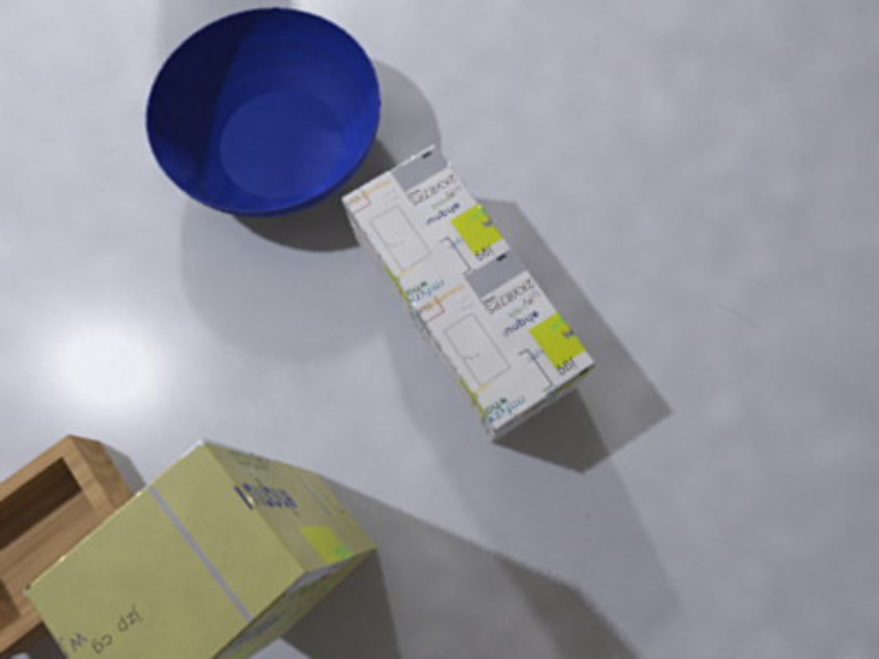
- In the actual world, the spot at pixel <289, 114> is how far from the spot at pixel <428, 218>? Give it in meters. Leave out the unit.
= 0.128
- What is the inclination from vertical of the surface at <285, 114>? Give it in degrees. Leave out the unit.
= 90
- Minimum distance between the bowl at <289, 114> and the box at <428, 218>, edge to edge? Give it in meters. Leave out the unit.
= 0.014
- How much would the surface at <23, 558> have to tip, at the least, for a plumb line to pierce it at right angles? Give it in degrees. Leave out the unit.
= 0
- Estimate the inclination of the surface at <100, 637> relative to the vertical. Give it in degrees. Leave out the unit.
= 90
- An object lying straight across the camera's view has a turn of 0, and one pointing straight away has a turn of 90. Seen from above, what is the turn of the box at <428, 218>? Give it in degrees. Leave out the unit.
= 57
